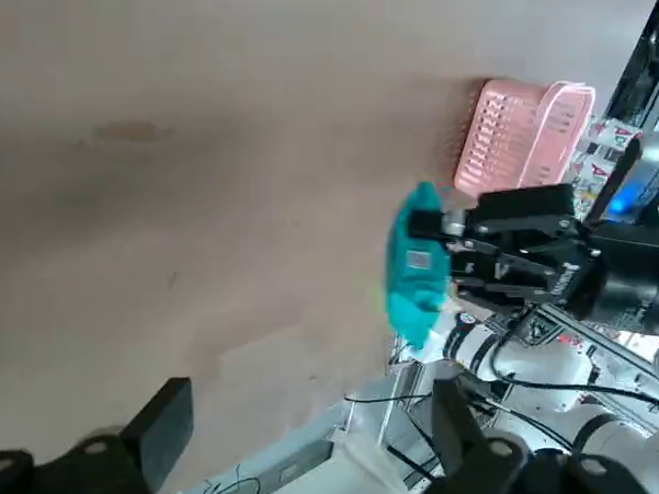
> What depth would a depth sensor at the camera report for the point at (x=132, y=366)? Don't use digits.
sixty centimetres
> What depth would a depth sensor at the camera report for the point at (x=251, y=111)? Don't use digits.
fifty-four centimetres
> What depth would a depth sensor at the camera report for the point at (x=160, y=105)? Don't use digits.
forty-six centimetres
> What depth would a depth sensor at the camera report for the point at (x=213, y=439)? Don't use digits.
eighty centimetres
> What depth would a depth sensor at the camera report for the point at (x=352, y=230)? Don't use digits.
seventy-seven centimetres
> What depth would a depth sensor at the camera report for the point at (x=79, y=406)? Don't use digits.
fifty-eight centimetres
